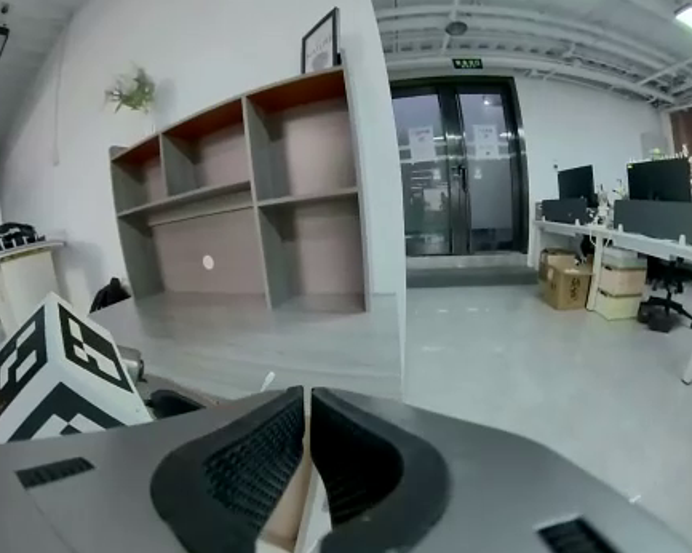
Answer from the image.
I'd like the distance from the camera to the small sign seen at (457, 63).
1.95 metres

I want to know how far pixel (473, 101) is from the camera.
2.63 metres

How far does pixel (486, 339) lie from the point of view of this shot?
1.79 metres

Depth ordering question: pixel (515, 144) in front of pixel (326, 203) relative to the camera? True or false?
false

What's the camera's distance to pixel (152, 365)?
0.35 metres

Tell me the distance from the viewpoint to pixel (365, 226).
0.52 metres

